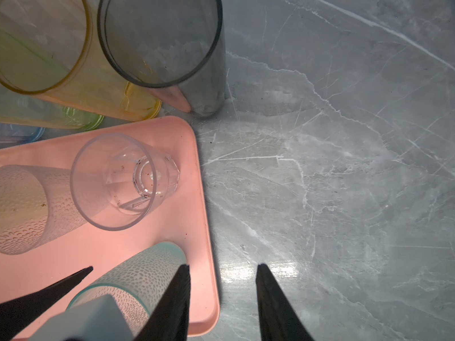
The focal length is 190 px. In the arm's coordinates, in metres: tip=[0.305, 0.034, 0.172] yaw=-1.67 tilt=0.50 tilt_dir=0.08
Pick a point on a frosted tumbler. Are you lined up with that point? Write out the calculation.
Frosted tumbler: pixel (137, 282)
Going straight down, the gripper lands at: (240, 210)
Gap right in the picture ≈ -0.082 m
Gap up in the picture ≈ -0.038 m
Picture right, in the arm's axes = (cos(yaw), sin(yaw)) = (cos(-1.67), sin(-1.67)) = (-0.099, -0.995)
Picture up, in the arm's axes = (-sin(yaw), cos(yaw)) = (0.995, -0.099)
Move = gap right × picture right + gap up × picture up = -0.082 × (-0.099, -0.995) + (-0.038) × (0.995, -0.099) = (-0.030, 0.085) m
New position = tip + move = (0.305, 0.034) + (-0.030, 0.085) = (0.275, 0.119) m
Distance to move = √((-0.030)² + 0.085²) = 0.090 m
Lined up (within 0.02 m)? 0.090 ≥ 0.02, so no
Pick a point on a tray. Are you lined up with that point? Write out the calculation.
Tray: pixel (37, 271)
Going straight down, the gripper lands at: (240, 210)
Gap right in the picture ≈ -0.298 m
Gap up in the picture ≈ -0.091 m
Picture right, in the arm's axes = (cos(yaw), sin(yaw)) = (cos(-1.67), sin(-1.67)) = (-0.099, -0.995)
Picture up, in the arm's axes = (-sin(yaw), cos(yaw)) = (0.995, -0.099)
Move = gap right × picture right + gap up × picture up = -0.298 × (-0.099, -0.995) + (-0.091) × (0.995, -0.099) = (-0.061, 0.306) m
New position = tip + move = (0.305, 0.034) + (-0.061, 0.306) = (0.244, 0.340) m
Distance to move = √((-0.061)² + 0.306²) = 0.312 m
Lined up (within 0.02 m)? 0.312 ≥ 0.02, so no
